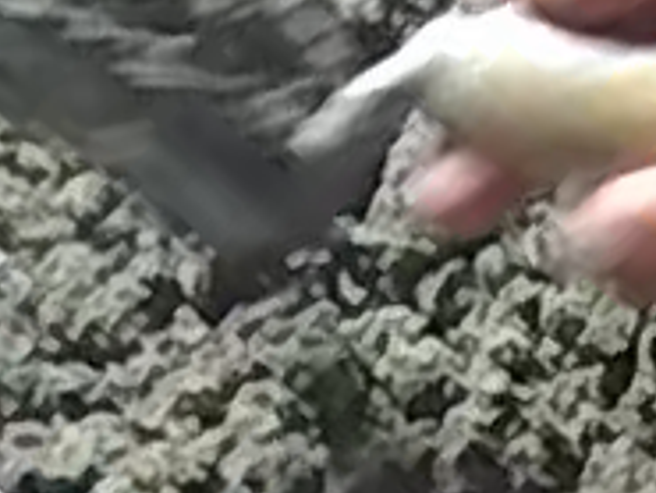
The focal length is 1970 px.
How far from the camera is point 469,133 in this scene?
0.348 m

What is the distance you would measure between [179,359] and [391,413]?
0.074 m

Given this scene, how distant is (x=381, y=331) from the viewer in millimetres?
517

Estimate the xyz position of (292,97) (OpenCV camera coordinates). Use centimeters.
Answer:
(-0.6, -2.7, 36.6)

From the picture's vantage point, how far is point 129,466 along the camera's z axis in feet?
1.775

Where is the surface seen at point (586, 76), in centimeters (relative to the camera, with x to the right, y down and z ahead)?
(4.5, -2.9, 33.8)

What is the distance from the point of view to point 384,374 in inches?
20.22

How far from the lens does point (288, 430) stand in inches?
20.49

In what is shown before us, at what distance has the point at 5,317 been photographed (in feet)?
1.854

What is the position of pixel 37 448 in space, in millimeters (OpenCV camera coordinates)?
(-77, 53, 546)

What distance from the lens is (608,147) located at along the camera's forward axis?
337 millimetres

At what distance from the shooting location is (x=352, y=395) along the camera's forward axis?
0.515 meters

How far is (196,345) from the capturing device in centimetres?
55.3
